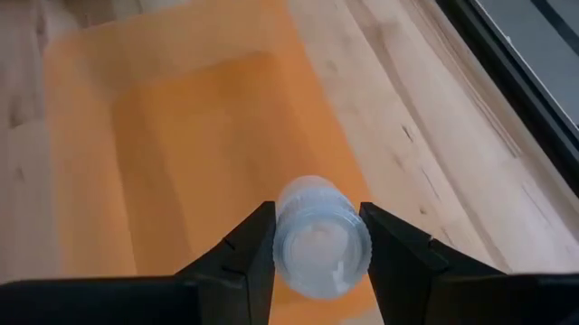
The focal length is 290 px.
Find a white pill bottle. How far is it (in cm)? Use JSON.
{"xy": [318, 236], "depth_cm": 8.7}
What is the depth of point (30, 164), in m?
0.26
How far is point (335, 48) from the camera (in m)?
0.30
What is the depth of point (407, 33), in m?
0.31
